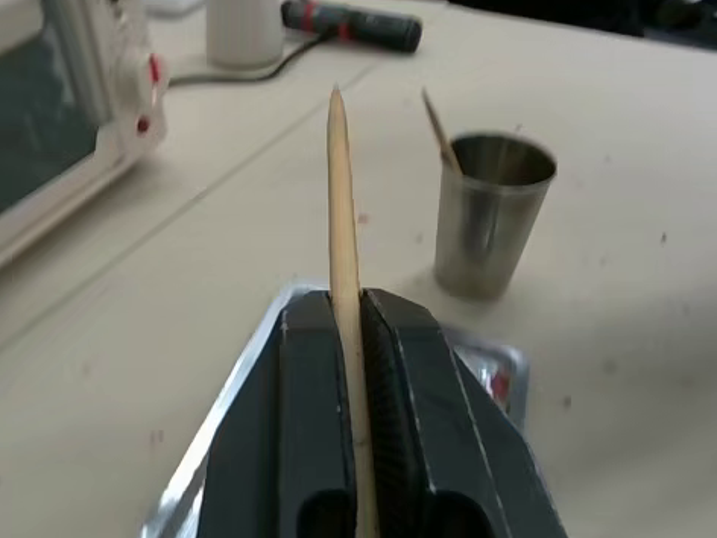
To grasp the cup at (491, 202), what opening width is needed? Give it in metres. Number only. 0.051
How long does the cup at (491, 202) measure from end to end? Give it in metres. Number only. 0.095
